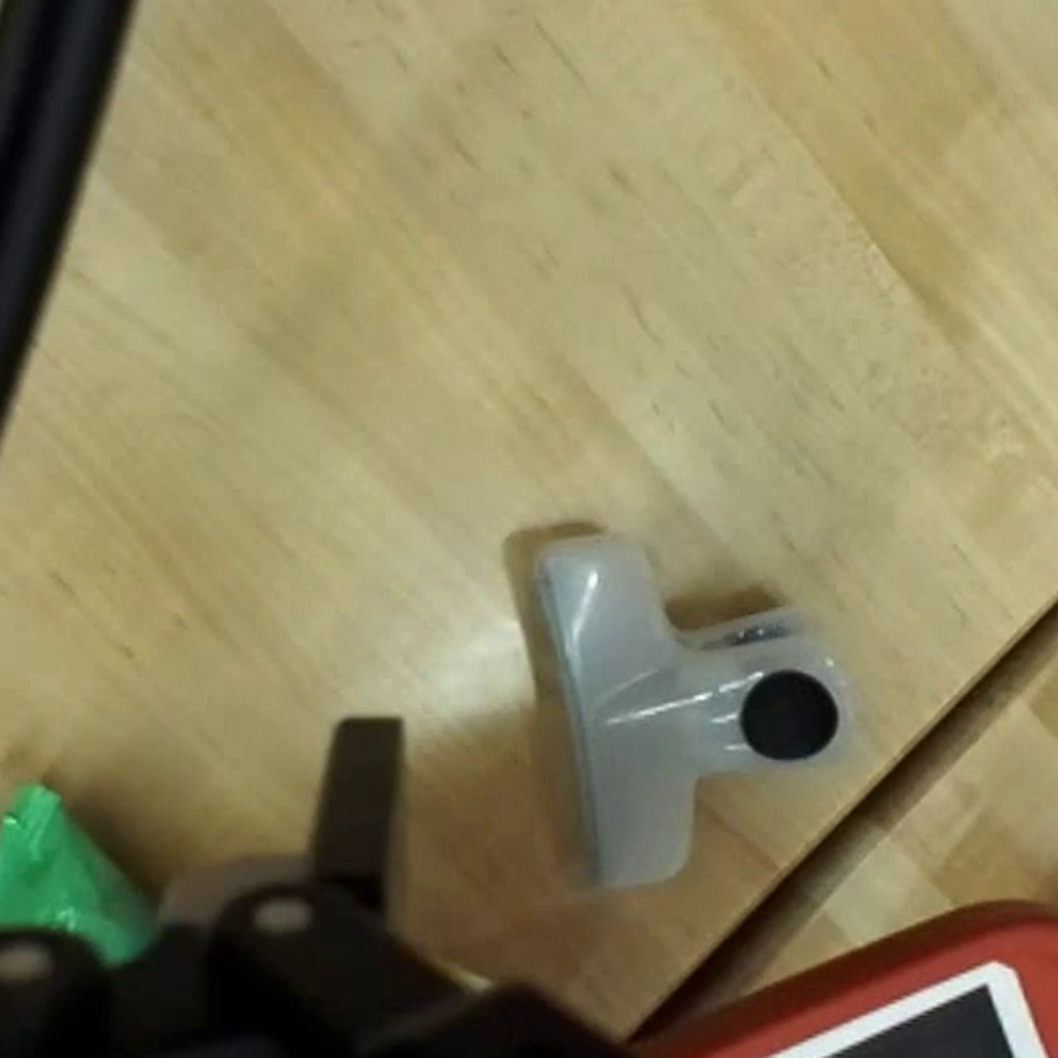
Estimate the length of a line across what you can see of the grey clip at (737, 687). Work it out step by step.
Actual size ≈ 6.3 cm
Edges: (569, 719), (838, 669)
Size in the image = √((838 - 569)² + (719 - 669)²) = 274 px
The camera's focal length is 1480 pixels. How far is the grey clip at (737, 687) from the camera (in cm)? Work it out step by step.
Distance = focal length × actual size / size in the image = 1480 × 6.3 / 274 = 34.0 cm
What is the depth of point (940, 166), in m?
0.370
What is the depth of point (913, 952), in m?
0.280
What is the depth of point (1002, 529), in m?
0.392
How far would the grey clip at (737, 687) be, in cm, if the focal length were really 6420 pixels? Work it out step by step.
Distance = focal length × actual size / size in the image = 6420 × 6.3 / 274 = 147.6 cm
